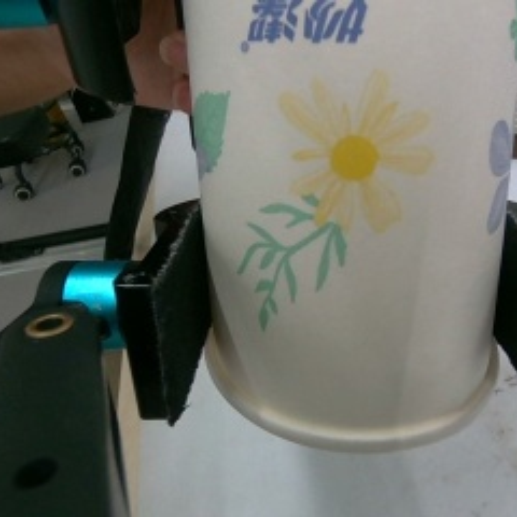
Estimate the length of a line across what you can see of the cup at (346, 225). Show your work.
True span ~ 5.7 cm
Endpoints: (203, 225), (502, 225)
Span in pixels = 502 - 203 = 299 px
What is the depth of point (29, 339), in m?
0.07
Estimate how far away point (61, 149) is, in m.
2.22
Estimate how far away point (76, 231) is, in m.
1.64
